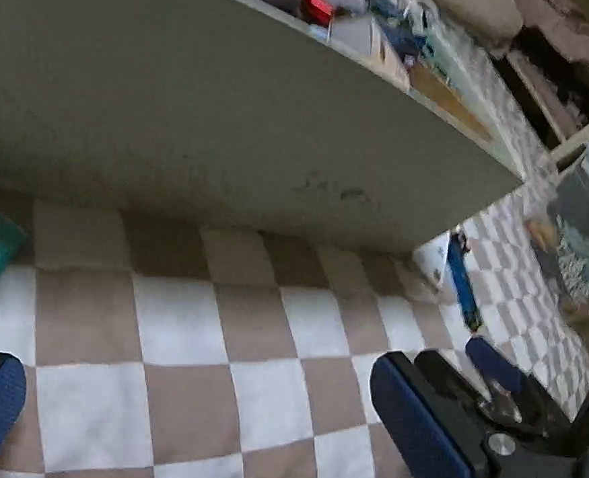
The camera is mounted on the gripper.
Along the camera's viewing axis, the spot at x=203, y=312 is 17 centimetres out.
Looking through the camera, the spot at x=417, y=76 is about 21 centimetres away.
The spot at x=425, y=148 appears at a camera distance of 18 centimetres.
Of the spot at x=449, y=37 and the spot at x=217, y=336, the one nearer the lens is the spot at x=217, y=336.
